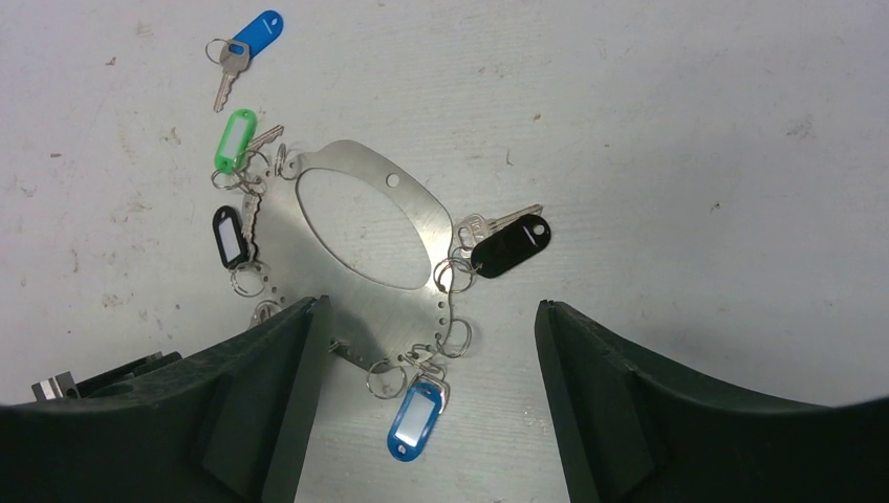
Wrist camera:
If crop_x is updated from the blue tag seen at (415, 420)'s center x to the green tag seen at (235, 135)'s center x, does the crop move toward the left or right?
left
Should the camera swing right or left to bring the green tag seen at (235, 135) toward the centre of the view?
left
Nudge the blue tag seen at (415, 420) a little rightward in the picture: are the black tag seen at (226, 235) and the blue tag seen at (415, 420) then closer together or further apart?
further apart
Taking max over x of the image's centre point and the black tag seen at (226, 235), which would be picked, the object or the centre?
the centre
